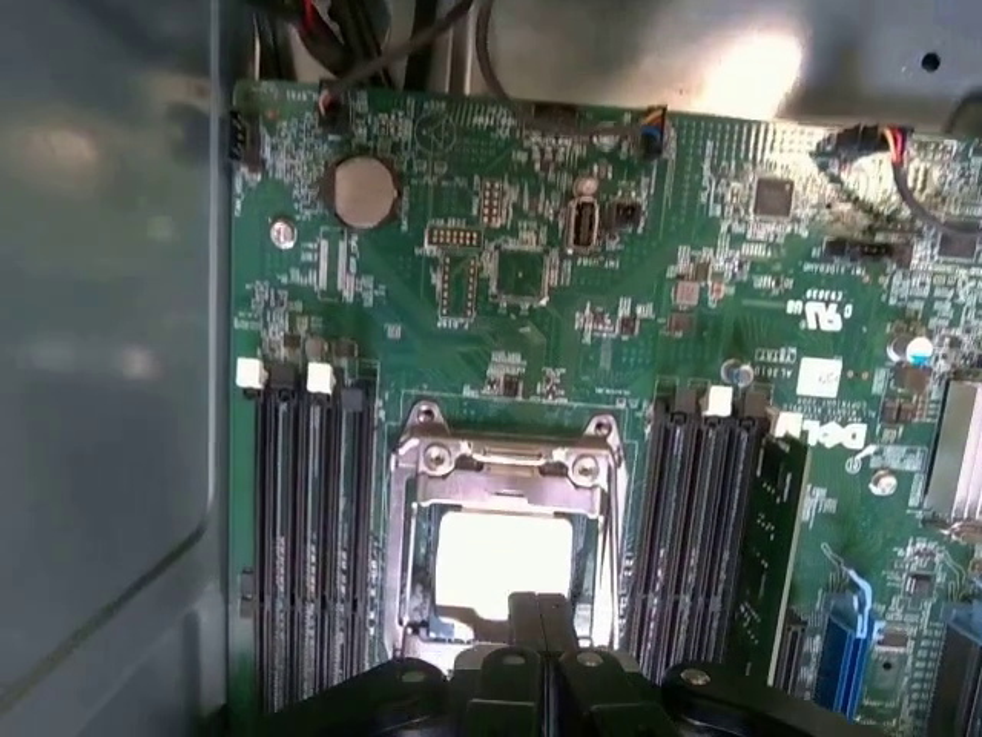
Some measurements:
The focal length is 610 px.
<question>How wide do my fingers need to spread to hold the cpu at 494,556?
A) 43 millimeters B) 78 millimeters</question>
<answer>A)</answer>
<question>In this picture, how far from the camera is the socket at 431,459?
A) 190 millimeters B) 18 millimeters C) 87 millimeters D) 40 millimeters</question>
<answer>A)</answer>
